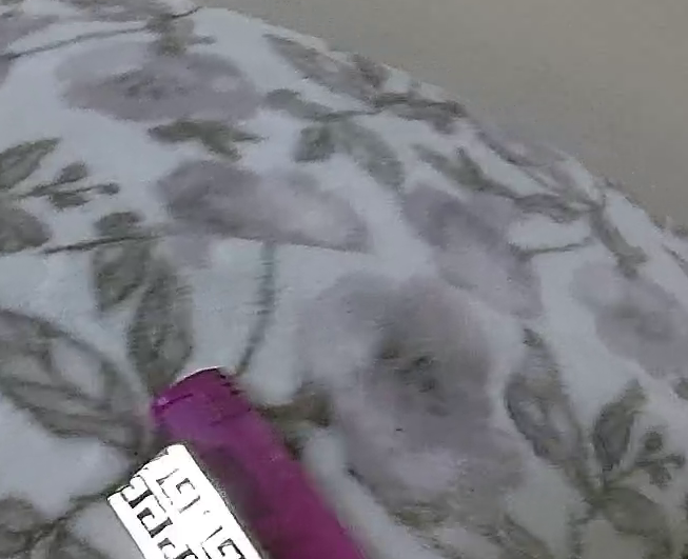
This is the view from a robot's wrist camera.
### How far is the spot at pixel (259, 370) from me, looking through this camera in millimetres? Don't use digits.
One hundred sixty-four millimetres.

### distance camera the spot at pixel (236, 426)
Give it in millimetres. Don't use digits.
One hundred forty millimetres.

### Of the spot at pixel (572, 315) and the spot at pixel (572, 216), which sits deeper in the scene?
The spot at pixel (572, 216).

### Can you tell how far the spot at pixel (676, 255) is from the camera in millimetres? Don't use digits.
Three hundred five millimetres.

